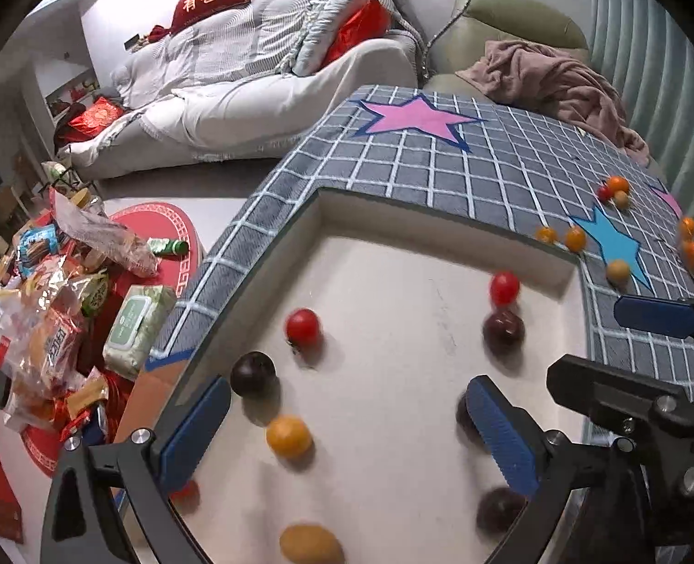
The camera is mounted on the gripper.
Find the wipes pack and give the pixel.
Answer:
(137, 325)
How far would I have to move to get from the point at (438, 166) to the point at (355, 515) in a straight line? [centimetres]
Answer:
31.5 centimetres
depth of the point at (490, 376)
[centimetres]
Answer:
14.4 centimetres
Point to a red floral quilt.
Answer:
not found
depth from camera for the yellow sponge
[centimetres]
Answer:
no yellow sponge visible
In this image, which is closer: the pink star at (417, 117) or the point at (366, 81)?
Answer:
the pink star at (417, 117)
